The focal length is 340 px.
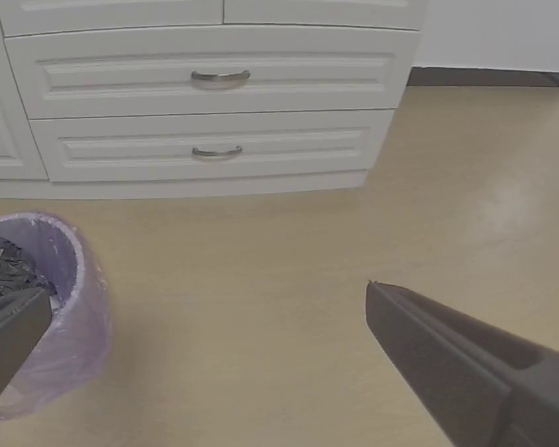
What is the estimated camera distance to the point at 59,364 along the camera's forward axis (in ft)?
1.237

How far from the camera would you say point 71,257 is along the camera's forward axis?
17.31 inches

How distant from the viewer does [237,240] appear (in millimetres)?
790

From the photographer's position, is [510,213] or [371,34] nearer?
[371,34]

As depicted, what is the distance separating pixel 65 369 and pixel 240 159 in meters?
0.535

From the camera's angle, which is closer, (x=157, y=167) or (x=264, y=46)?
(x=264, y=46)

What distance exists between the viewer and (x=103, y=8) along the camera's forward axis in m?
0.425

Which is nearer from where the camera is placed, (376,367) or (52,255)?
(52,255)

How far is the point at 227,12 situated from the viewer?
491mm

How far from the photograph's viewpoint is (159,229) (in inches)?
30.36

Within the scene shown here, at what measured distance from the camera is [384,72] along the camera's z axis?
0.660m

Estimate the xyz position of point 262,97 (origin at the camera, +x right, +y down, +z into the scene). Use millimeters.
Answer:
(-28, -240, 641)

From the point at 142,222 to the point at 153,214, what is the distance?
0.035m

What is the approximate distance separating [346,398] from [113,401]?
395 millimetres

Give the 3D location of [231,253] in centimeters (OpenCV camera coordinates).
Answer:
(-10.2, 6.7, 76.6)

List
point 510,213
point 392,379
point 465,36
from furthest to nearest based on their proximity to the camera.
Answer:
point 465,36, point 510,213, point 392,379

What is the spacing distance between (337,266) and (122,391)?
49.4 centimetres

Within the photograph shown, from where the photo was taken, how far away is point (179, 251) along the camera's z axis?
745 mm

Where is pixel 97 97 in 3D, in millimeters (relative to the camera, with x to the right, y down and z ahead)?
(-338, -224, 553)

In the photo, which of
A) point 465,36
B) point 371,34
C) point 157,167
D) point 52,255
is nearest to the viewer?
point 52,255

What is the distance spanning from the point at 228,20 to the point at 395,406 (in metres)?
0.738

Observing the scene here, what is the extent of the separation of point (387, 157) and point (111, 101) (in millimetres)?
817

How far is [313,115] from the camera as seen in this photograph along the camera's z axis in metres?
0.707
